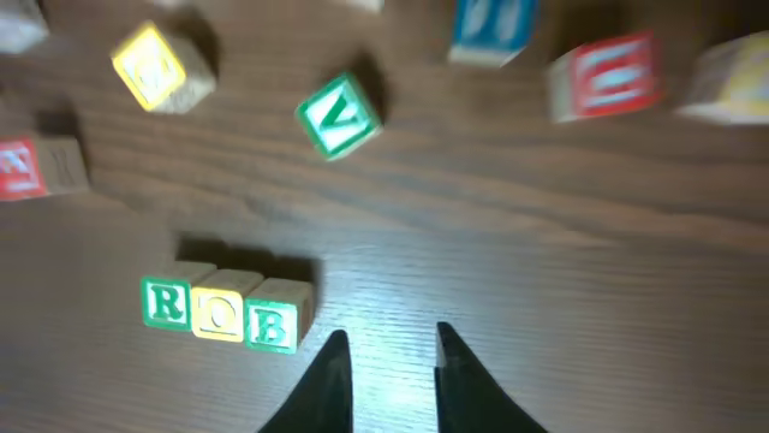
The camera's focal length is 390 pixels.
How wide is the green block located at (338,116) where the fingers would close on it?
About 3 cm

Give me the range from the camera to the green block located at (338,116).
About 18 cm

